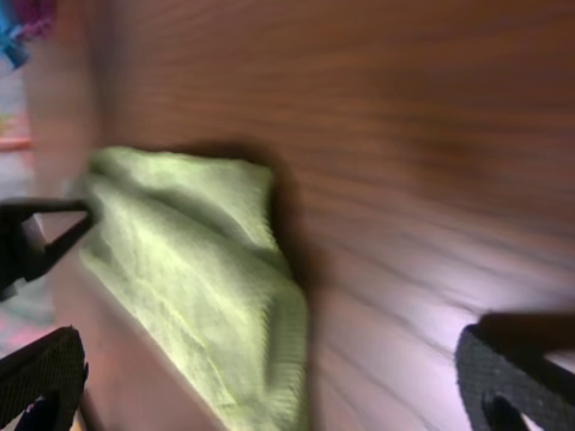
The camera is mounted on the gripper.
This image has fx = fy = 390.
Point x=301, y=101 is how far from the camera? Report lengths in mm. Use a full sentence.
The z-distance from the camera to point x=301, y=101 is 129 mm.
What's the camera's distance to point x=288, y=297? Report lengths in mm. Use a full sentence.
The depth of point x=288, y=297 is 144 mm.
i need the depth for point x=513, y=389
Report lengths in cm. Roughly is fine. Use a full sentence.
Along the camera's viewing axis, point x=513, y=389 is 8 cm out.
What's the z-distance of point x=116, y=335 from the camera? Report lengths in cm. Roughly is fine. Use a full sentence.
The z-distance from the camera to point x=116, y=335 is 40 cm.
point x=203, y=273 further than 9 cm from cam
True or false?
True
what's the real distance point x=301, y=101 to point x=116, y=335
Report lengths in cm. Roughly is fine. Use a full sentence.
In the real scene, point x=301, y=101 and point x=116, y=335 are separated by 36 cm, point to point.
